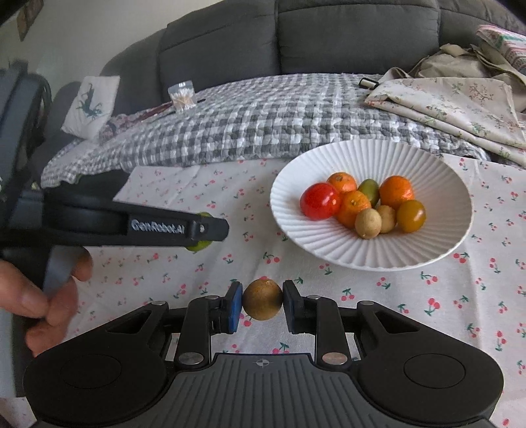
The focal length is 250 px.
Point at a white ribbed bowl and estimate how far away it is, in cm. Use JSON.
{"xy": [377, 159], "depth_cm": 28.5}
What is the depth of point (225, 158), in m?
0.410
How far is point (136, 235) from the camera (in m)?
0.098
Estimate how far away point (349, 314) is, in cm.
8.7
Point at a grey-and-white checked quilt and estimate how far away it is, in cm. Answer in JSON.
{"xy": [276, 116], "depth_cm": 38.8}
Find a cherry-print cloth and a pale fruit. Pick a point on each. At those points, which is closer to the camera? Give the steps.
Cherry-print cloth: pixel (470, 295), depth ≈ 15.2 cm
Pale fruit: pixel (368, 225), depth ≈ 20.0 cm
Depths: 15.2 < 20.0
Closer to the camera: cherry-print cloth
